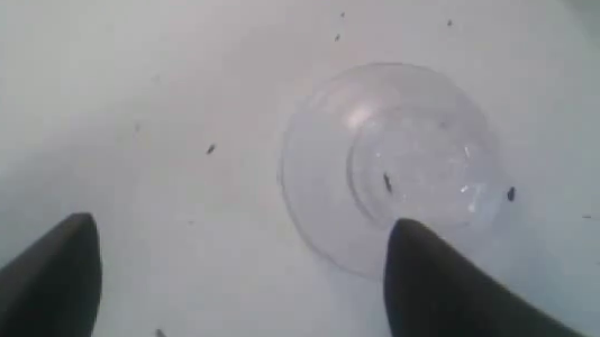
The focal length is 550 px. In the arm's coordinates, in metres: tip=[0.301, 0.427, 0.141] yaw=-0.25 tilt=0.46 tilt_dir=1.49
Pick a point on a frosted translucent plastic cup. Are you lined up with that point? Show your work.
Frosted translucent plastic cup: pixel (389, 144)
Spot straight below the gripper: (260, 231)
Error right in the picture ~ 0.054 m
Error up in the picture ~ 0.038 m
Picture right, in the arm's axes = (cos(yaw), sin(yaw)) = (cos(-0.25), sin(-0.25)) = (0.969, -0.247)
Picture up, in the arm's axes = (-sin(yaw), cos(yaw)) = (0.247, 0.969)
Move = error right * picture right + error up * picture up = 0.054 * (0.969, -0.247) + 0.038 * (0.247, 0.969) = (0.062, 0.023) m
New position = tip + move = (0.301, 0.427) + (0.062, 0.023) = (0.363, 0.450) m
Length of the move = sqrt(0.062**2 + 0.023**2) = 0.066 m
Lined up (within 0.02 m)? 0.066 >= 0.02, so no
